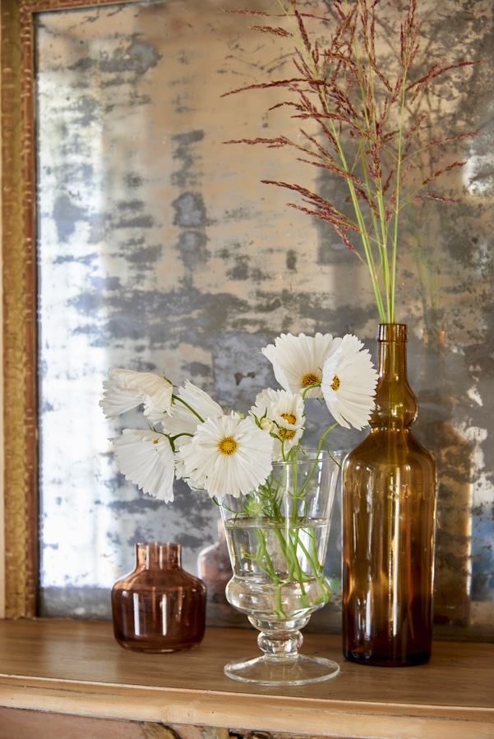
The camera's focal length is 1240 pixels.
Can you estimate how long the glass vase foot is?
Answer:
9.5 centimeters
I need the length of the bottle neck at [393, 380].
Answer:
9.1 centimeters
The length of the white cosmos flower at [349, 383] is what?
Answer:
7.6 centimeters
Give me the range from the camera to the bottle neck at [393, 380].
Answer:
107.2 centimeters
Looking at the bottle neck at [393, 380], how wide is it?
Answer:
2.6 centimeters
